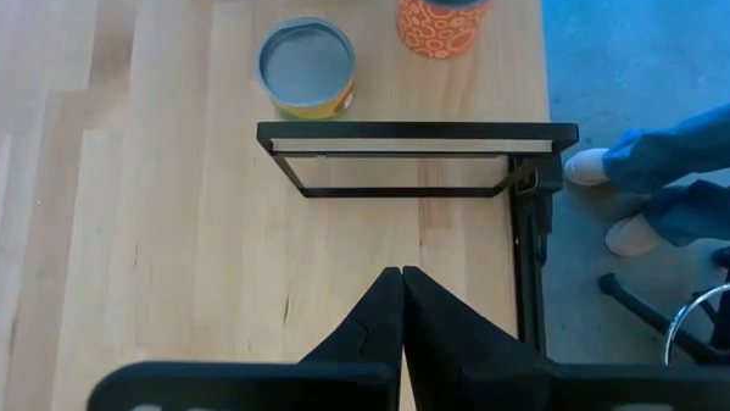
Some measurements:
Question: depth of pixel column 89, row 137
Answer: 44.2 cm.

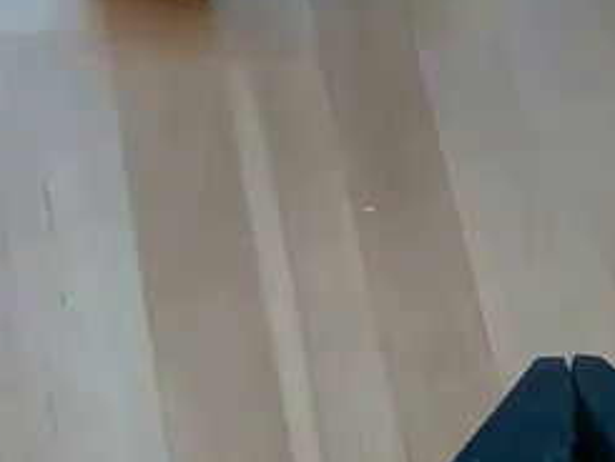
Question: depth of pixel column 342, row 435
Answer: 34.3 cm.

